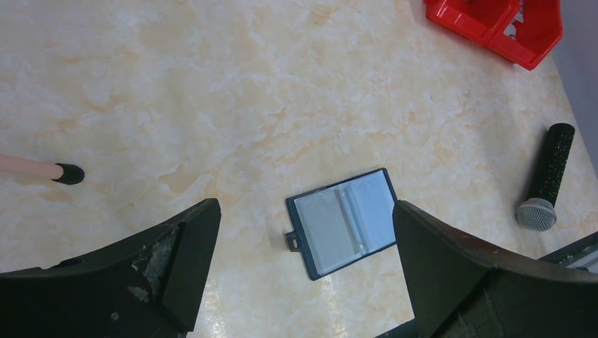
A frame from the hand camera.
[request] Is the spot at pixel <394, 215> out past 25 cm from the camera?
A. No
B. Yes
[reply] A
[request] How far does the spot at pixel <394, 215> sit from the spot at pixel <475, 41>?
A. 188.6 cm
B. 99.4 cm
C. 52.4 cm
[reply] C
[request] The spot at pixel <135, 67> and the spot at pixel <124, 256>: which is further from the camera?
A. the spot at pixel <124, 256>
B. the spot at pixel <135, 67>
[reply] B
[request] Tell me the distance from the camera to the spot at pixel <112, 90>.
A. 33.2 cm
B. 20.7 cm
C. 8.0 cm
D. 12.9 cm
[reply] A
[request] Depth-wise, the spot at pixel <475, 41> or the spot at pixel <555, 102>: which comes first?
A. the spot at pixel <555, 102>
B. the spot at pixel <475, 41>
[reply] B
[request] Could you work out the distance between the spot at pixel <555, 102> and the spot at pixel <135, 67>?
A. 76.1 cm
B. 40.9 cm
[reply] A
